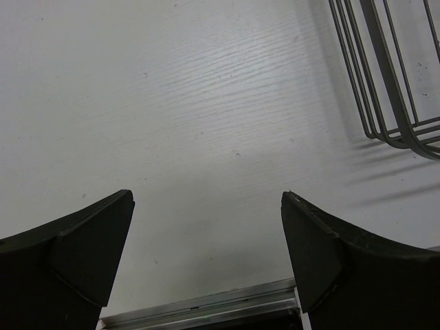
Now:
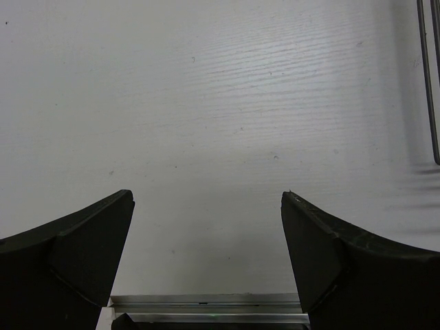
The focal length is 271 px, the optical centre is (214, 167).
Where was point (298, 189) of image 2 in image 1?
[264, 181]
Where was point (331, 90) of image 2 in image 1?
[277, 84]
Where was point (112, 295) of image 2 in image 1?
[103, 317]
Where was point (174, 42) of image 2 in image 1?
[125, 62]
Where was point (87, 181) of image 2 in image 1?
[61, 208]
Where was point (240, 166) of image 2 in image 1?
[206, 168]
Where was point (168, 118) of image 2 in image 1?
[131, 134]
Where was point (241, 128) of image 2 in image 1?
[201, 133]
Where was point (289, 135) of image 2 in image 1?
[247, 132]
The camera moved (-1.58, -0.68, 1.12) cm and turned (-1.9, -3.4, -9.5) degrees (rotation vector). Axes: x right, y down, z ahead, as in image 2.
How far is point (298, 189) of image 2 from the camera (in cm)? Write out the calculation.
Same point in image 1: (264, 181)
Lens distortion: small
Without the rotation = (264, 181) rotated by (1.9, 3.4, 9.5) degrees = (278, 182)
Shift in x = 278 − 298 = -20 px
Pixels from centre = 278 − 214 = 64 px
Depth = (focal length × move right − pixels from centre × move ahead) / shift = (271 × (-1.58) − 64 × 1.12) / (-20) = (-428.18 − 71.68) / (-20) = -499.86 / (-20) = 25.0 cm
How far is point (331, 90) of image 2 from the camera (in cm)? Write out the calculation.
Same point in image 1: (277, 84)
Lens distortion: small
Without the rotation = (277, 84) rotated by (1.9, 3.4, 9.5) degrees = (309, 86)
Shift in x = 309 − 331 = -22 px
Pixels from centre = 309 − 214 = 95 px
Depth = (focal length × move right − pixels from centre × move ahead) / shift = (271 × (-1.58) − 95 × 1.12) / (-22) = (-428.18 − 106.4) / (-22) = -534.58 / (-22) = 24.3 cm
